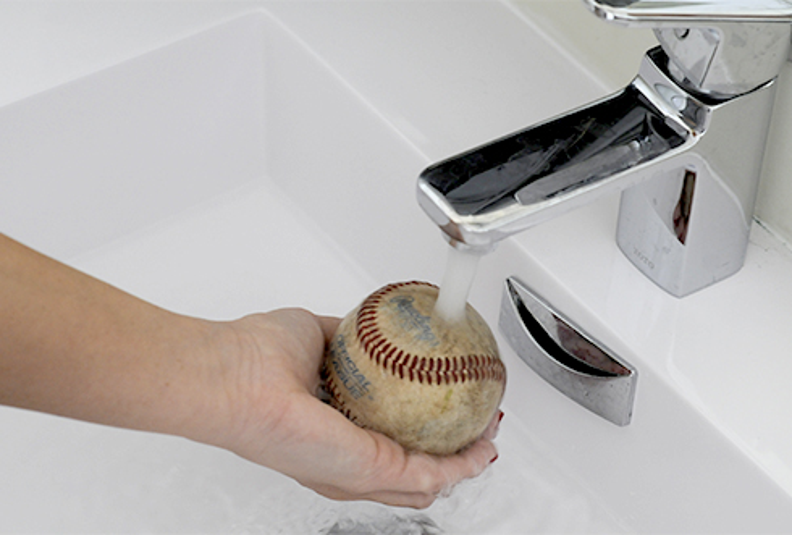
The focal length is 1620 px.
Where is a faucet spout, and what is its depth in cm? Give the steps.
Position in the image: (631, 157)
Opposite edges: (417, 193), (760, 167)
Apparent size = √((760 - 417)² + (193 - 167)²) = 344 px
True size ≈ 14.1 cm
Distance = focal length × true size / apparent size = 1620 × 14.1 / 344 = 66.4 cm
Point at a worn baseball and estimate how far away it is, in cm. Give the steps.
Position in the image: (416, 370)
Opposite edges: (338, 328), (493, 412)
Apparent size = √((493 - 338)² + (412 - 328)²) = 176 px
True size ≈ 7.4 cm
Distance = focal length × true size / apparent size = 1620 × 7.4 / 176 = 68.1 cm
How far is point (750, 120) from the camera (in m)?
0.68
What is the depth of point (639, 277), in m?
0.74
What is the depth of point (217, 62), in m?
0.87
